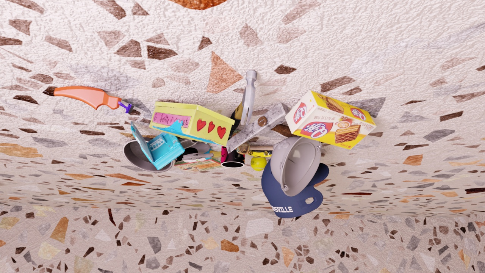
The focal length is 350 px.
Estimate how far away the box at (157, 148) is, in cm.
101.7
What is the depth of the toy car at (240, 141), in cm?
110.1
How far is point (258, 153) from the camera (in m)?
1.263
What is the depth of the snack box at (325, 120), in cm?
93.6
